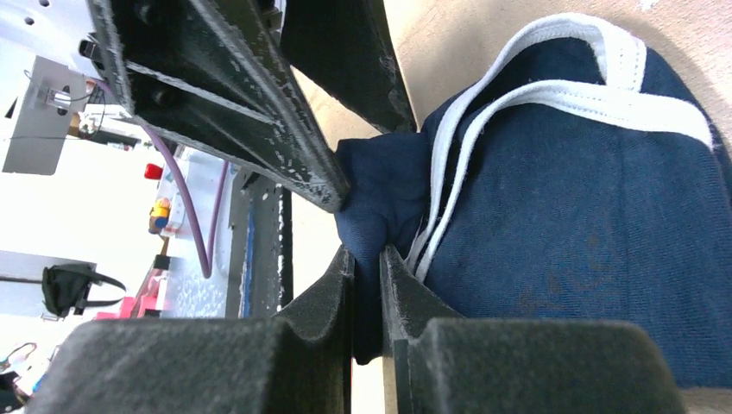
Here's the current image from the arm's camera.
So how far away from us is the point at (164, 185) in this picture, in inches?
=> 31.0 in.
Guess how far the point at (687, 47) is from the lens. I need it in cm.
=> 9.4 cm.
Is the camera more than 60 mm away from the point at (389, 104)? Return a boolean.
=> True
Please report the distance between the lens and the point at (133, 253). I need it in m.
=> 2.455 m.
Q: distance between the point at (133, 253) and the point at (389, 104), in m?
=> 2.810 m.
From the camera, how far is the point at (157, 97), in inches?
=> 5.1 in.
